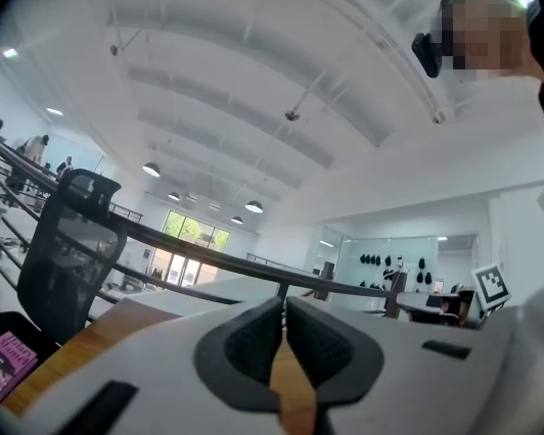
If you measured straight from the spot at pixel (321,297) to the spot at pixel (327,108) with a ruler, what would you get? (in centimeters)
326.7 centimeters
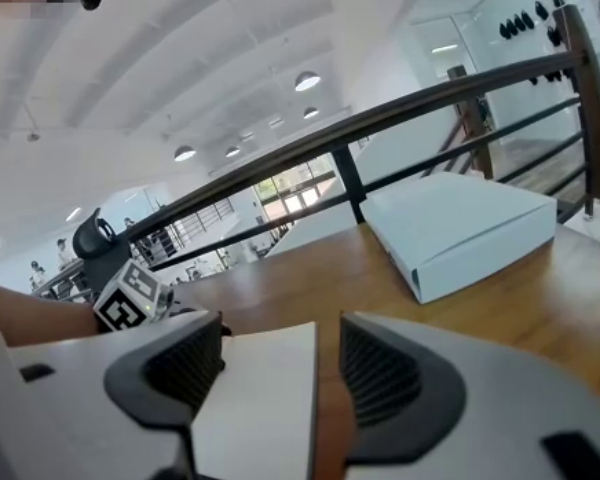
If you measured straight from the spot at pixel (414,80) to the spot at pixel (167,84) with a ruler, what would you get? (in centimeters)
448.3 centimeters
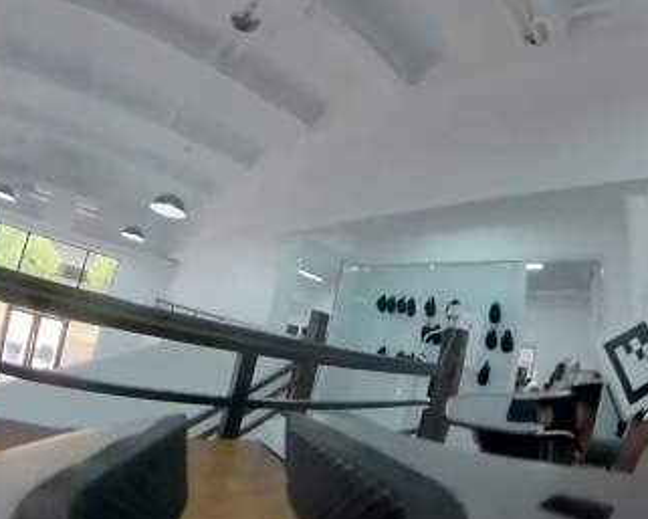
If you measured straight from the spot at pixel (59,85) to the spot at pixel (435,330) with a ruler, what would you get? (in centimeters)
600.7 centimeters
